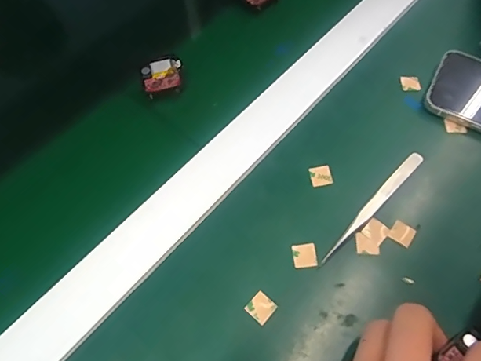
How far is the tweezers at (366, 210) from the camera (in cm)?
31.2
